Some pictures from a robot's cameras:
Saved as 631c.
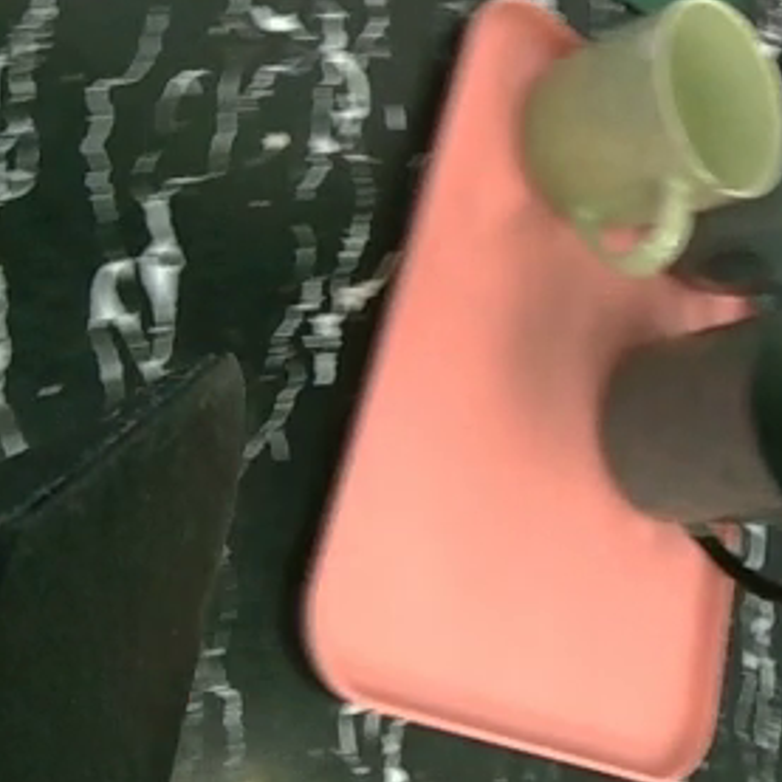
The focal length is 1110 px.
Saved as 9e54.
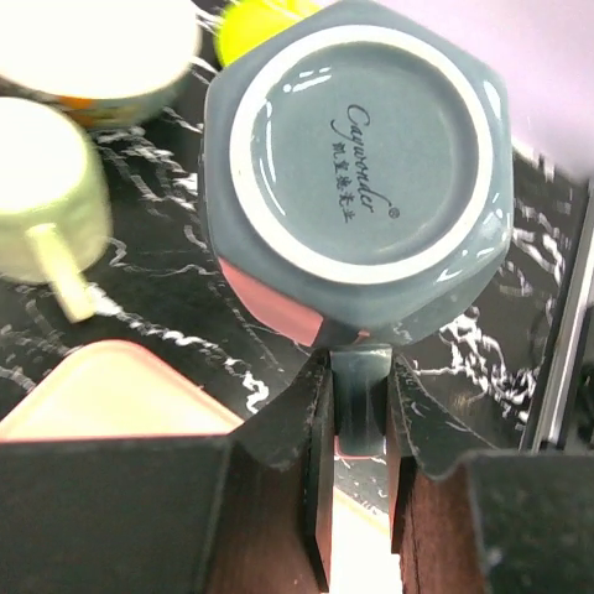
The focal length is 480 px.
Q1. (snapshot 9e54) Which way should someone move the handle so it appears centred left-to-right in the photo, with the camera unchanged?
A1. right

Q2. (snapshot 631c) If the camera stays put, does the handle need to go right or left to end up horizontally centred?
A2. left

